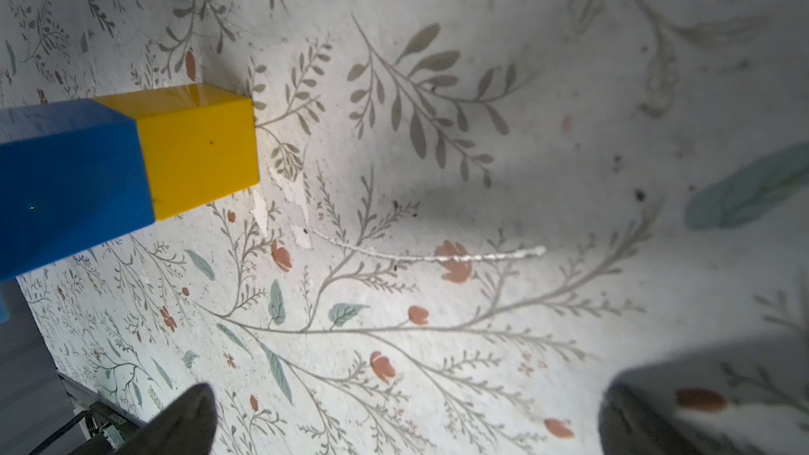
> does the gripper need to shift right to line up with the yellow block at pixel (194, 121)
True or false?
False.
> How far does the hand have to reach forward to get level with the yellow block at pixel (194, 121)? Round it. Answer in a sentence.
The fingertips would come level with the yellow block at pixel (194, 121) after a forward move of 2 in.
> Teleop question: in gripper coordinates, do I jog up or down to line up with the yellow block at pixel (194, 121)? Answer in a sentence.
In the gripper's own frame, pointing straight at the yellow block at pixel (194, 121) requires the gripper to move up.
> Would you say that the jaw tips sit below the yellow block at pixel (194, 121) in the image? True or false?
True.
